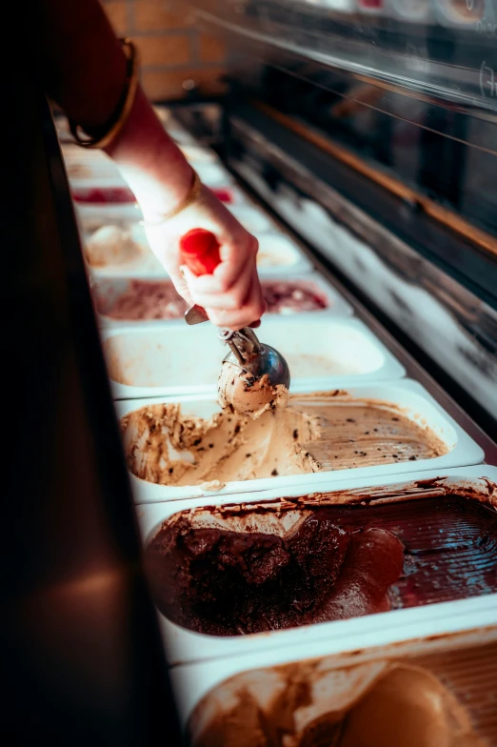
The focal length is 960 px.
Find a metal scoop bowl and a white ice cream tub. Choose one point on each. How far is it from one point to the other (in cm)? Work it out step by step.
Metal scoop bowl: at (255, 356), depth ≈ 75.1 cm
White ice cream tub: at (312, 482), depth ≈ 81.0 cm
Difference across the image ≈ 11.6 cm
Depth difference = 81.0 − 75.1 = 5.9 cm
Distance = √(difference across the image² + depth difference²) = √(11.6² + 5.9²) = 13.0 cm
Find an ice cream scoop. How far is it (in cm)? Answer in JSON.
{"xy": [247, 354], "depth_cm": 74.6}
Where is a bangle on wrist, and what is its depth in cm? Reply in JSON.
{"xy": [120, 107], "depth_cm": 62.8}
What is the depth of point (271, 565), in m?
0.79
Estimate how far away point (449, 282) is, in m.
0.93
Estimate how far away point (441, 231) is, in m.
1.01
